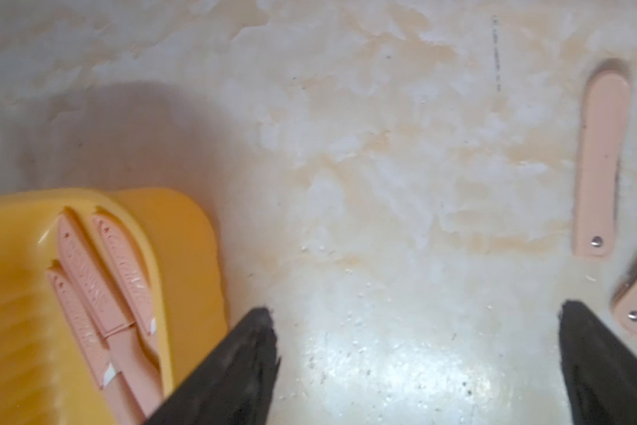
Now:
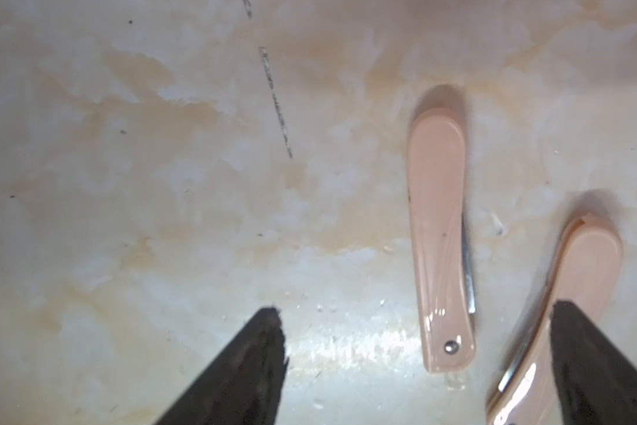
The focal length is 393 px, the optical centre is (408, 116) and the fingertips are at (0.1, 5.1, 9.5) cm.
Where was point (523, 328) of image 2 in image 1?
out of view
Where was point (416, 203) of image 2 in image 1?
[586, 134]
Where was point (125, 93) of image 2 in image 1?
[396, 32]
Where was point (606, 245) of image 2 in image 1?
out of view
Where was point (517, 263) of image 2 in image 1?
out of view
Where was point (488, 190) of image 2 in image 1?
out of view
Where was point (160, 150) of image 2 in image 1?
[410, 72]
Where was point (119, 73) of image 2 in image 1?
[396, 18]
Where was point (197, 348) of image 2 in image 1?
[403, 217]
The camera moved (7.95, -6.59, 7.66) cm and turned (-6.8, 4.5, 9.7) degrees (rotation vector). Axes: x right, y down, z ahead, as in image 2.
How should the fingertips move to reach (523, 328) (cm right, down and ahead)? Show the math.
In image 1: out of view, so can't triangulate
Depth ≈ 16.5 cm
Right of the camera ≈ 4.8 cm
Down from the camera ≈ 8.3 cm
From the fingertips = (right, down, depth) - fingertips = (4.8, 8.3, 16.5) - (0.1, 5.1, 9.5) = (4.7, 3.2, 7.0) cm
If I closed now, would that point be between the fingertips? no
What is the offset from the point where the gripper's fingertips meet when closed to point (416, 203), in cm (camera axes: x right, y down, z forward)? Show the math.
In image 1: (586, 134)
Lens distortion: small
Corrected for the turn = (586, 134) rotated by (6.8, -4.5, -9.7) degrees = (548, 61)
Parallax in y = 61 - 203 = -142 px
Pixels from centre = 61 - 116 = -55 px
Depth = (focal length · move down - pixels from centre · move ahead) / parallax = (393 · (-6.59) - (-55) · 7.66) / (-142) = (-2589.87 - (-421.3)) / (-142) = -2168.57 / (-142) = 15.3 cm
Right of the camera ≈ 0.3 cm
Down from the camera ≈ 3.2 cm
From the fingertips = (right, down, depth) - fingertips = (0.3, 3.2, 15.3) - (0.1, 5.1, 9.5) = (0.2, -1.9, 5.8) cm
If I closed now, would that point be between the fingertips? no
